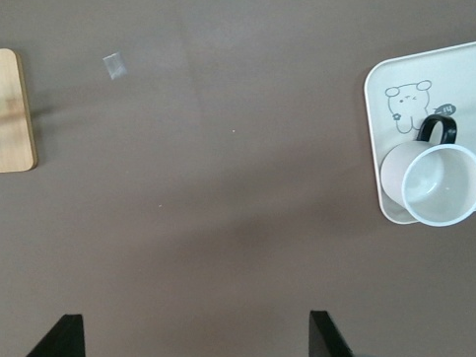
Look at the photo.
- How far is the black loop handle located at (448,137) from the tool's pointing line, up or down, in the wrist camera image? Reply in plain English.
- About 8.3 centimetres up.
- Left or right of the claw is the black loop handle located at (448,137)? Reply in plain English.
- Right.
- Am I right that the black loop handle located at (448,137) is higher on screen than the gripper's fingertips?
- Yes.
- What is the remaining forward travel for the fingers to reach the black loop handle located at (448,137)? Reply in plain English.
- It's 27.4 centimetres.
